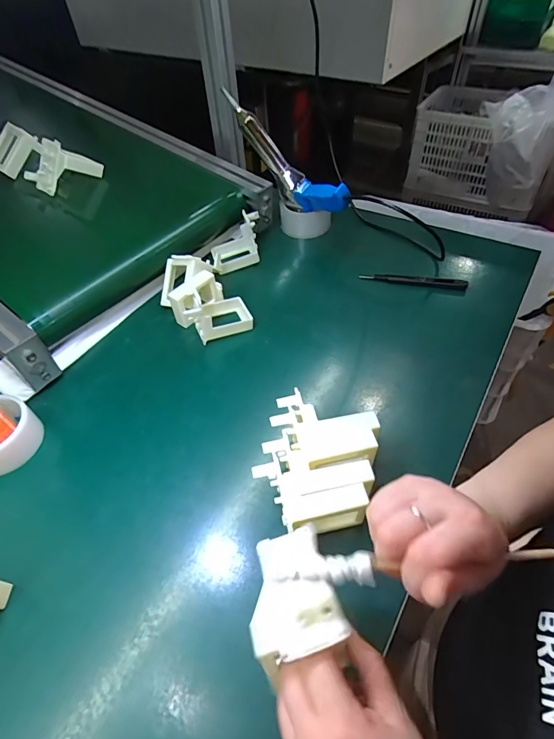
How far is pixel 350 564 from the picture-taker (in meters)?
0.247

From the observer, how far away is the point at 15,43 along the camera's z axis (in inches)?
54.37

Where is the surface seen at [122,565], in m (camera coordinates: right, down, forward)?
(-0.149, 0.189, 0.384)

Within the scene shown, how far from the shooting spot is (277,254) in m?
0.696

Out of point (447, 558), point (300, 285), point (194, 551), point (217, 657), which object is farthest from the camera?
point (300, 285)

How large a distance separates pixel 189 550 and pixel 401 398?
29.6 cm

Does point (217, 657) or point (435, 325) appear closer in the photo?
point (217, 657)

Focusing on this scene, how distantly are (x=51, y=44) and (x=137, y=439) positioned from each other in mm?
1643

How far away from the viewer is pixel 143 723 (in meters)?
0.313

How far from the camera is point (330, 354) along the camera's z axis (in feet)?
1.792

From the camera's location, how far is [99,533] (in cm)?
40.8

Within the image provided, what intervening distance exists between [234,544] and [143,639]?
106 mm

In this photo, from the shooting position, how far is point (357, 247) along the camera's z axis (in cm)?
68.9

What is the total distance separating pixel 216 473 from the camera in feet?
1.462

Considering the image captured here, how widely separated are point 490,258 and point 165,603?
65.0 cm

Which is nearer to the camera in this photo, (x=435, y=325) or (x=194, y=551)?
(x=194, y=551)

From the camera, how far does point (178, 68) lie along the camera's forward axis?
138.3cm

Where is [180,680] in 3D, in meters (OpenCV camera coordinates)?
(-0.080, 0.258, 0.330)

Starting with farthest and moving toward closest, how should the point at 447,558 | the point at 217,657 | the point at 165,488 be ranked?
1. the point at 165,488
2. the point at 217,657
3. the point at 447,558

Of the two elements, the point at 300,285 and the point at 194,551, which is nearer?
the point at 194,551

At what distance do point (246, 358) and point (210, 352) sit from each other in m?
0.051

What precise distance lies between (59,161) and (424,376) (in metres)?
0.632

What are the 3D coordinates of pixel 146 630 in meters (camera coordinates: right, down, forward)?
(-0.113, 0.227, 0.347)
